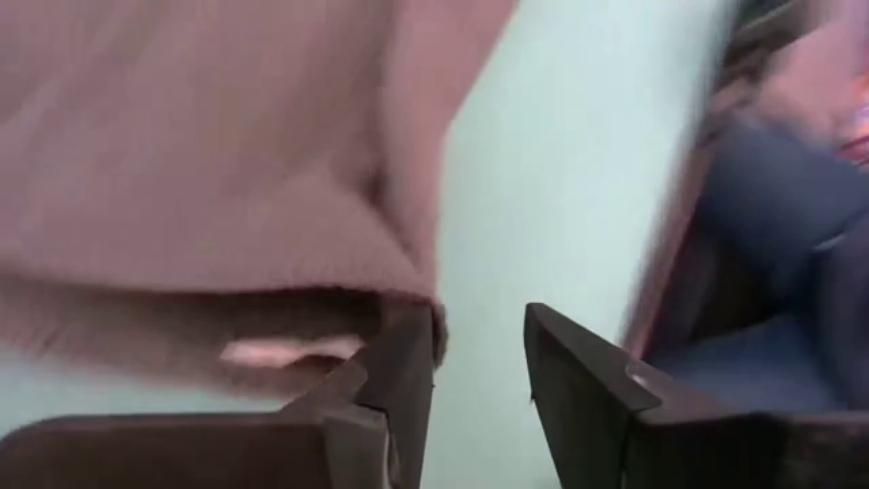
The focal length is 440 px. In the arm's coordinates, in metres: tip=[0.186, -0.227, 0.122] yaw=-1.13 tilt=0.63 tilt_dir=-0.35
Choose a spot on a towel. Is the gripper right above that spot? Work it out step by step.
Towel: at (224, 127)
Spot straight below the gripper: (341, 305)
Offset right in the image ≈ -0.057 m
Offset up in the image ≈ 0.083 m
Image right, in the arm's axes = (cos(yaw), sin(yaw)) = (cos(-1.13), sin(-1.13)) = (0.427, -0.904)
Image up, in the arm's axes = (-sin(yaw), cos(yaw)) = (0.904, 0.427)
Move = offset right · image right + offset up · image up = -0.057 · (0.427, -0.904) + 0.083 · (0.904, 0.427) = (0.051, 0.087) m
Goal = tip + move = (0.186, -0.227) + (0.051, 0.087) = (0.237, -0.140) m
Length of the move = √(0.051² + 0.087²) = 0.101 m
Lined up (within 0.02 m)? 0.101 ≥ 0.02, so no
